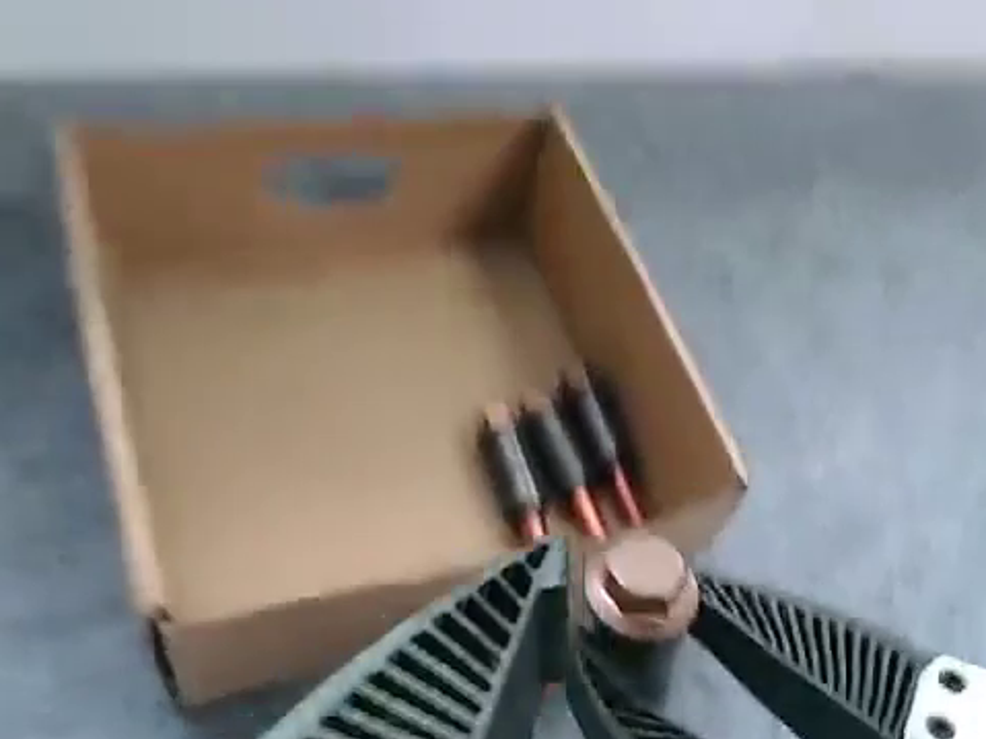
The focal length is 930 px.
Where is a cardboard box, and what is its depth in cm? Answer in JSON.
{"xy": [311, 297], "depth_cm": 36.8}
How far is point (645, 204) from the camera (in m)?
0.457
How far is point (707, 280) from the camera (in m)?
0.433
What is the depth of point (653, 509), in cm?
34.7
